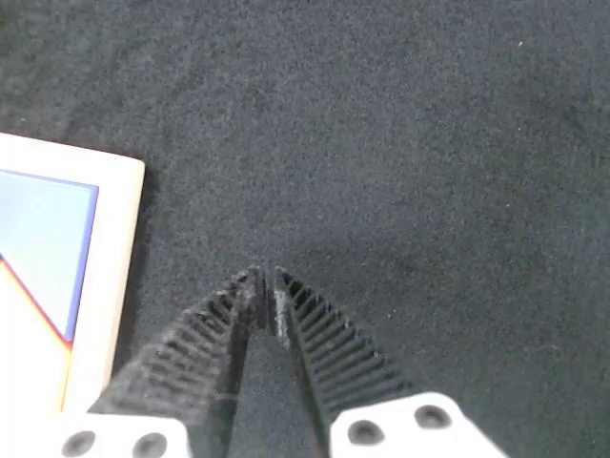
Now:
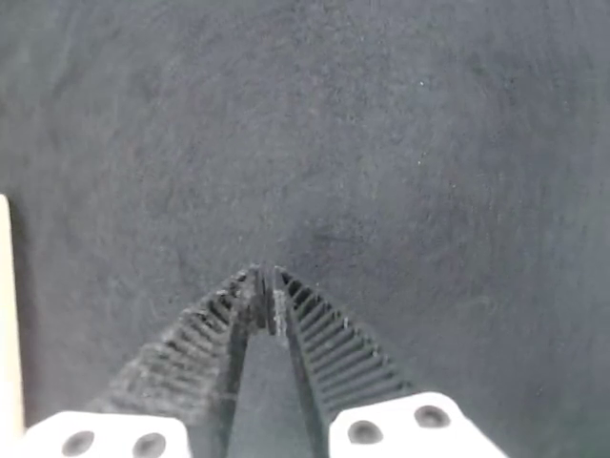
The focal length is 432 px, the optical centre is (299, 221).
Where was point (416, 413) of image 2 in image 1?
on the gripper
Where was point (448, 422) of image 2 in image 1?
on the gripper
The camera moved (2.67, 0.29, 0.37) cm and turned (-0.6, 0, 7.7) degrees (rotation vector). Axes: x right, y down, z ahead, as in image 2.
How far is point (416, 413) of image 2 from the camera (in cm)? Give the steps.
Match in image 1: it moves with the camera, so can't triangulate
Depth ~ 7.7 cm
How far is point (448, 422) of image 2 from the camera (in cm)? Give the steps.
Match in image 1: it moves with the camera, so can't triangulate
Depth ~ 7.5 cm
